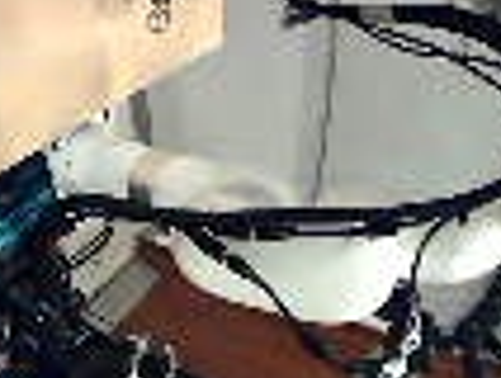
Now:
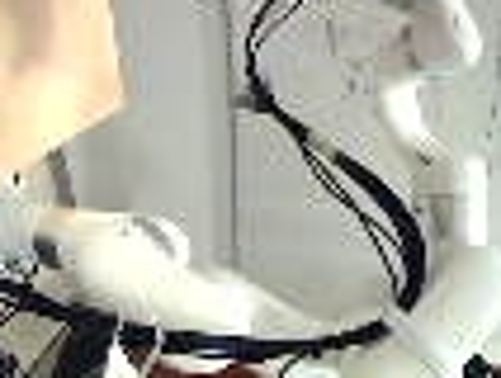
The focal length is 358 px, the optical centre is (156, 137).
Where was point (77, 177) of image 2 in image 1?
[157, 114]
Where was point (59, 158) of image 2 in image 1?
[138, 93]
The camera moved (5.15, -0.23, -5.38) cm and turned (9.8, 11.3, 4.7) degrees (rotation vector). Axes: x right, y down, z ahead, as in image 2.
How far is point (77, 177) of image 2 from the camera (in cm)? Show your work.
Match in image 1: (157, 114)
Lens distortion: small
Without the rotation = (157, 114) rotated by (-9.8, -11.3, -4.7) degrees = (86, 179)
Shift in x = 86 - 77 = 9 px, too small to triangulate
Depth by eye ~ 158.8 cm
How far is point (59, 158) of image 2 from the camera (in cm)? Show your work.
Match in image 1: (138, 93)
Lens distortion: small
Without the rotation = (138, 93) rotated by (-9.8, -11.3, -4.7) degrees = (65, 159)
Shift in x = 65 - 59 = 6 px, too small to triangulate
Depth by eye ~ 159.9 cm
